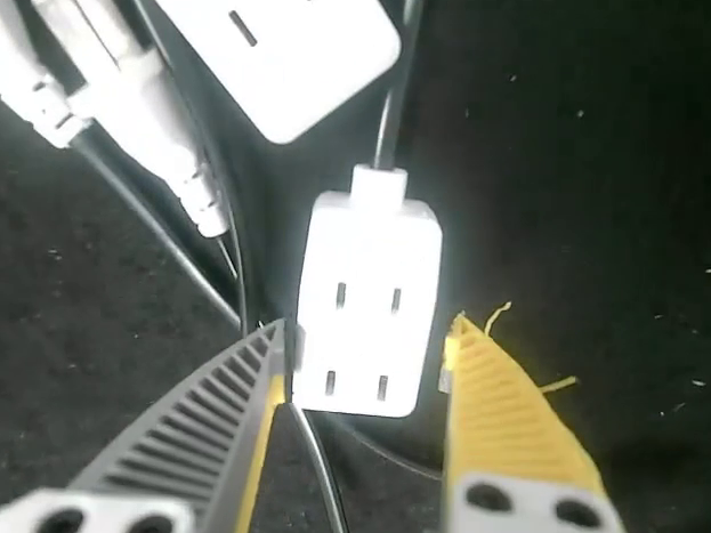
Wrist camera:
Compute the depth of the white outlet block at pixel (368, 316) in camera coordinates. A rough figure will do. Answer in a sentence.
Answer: The z-distance from the camera to the white outlet block at pixel (368, 316) is 111 mm.
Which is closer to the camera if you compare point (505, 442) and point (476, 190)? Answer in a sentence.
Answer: Between point (505, 442) and point (476, 190), the one that comes first in depth is point (505, 442).
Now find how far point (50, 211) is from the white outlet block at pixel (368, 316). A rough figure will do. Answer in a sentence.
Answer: Going straight from the white outlet block at pixel (368, 316) to point (50, 211) covers 81 mm.
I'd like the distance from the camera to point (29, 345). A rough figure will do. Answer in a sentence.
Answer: Seen from the camera, point (29, 345) lies at a depth of 139 mm.
